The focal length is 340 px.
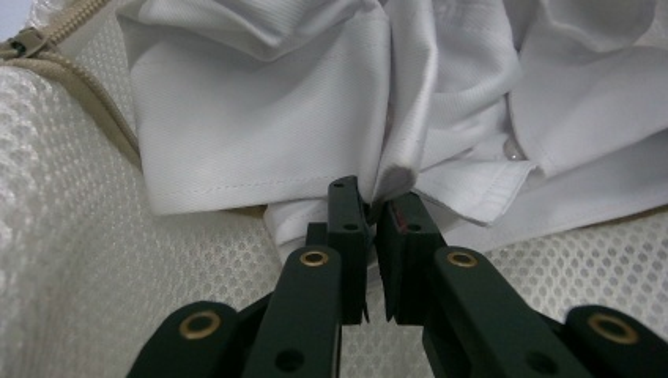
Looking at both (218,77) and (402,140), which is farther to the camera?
(218,77)

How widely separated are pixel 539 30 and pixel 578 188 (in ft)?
0.221

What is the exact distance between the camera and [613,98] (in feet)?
0.405

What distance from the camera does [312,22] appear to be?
106 mm

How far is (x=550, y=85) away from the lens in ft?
0.405

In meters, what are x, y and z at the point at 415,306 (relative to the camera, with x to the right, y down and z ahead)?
(0.019, 0.027, 0.078)

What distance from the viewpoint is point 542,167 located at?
12.6cm

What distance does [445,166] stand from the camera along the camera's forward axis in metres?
0.114

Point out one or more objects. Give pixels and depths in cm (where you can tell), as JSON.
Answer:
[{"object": "mesh bag", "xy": [85, 254]}, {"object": "white garment", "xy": [260, 118], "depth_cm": 12.5}]

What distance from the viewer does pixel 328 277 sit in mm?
63

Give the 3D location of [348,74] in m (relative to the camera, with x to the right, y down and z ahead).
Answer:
(0.005, -0.037, 0.110)

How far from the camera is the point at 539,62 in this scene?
0.393ft

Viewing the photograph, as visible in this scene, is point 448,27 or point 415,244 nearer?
point 415,244

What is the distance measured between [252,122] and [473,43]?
0.079 meters

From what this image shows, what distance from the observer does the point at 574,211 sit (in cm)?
14.0

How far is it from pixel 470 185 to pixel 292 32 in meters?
0.073

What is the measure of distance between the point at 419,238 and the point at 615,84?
0.354ft
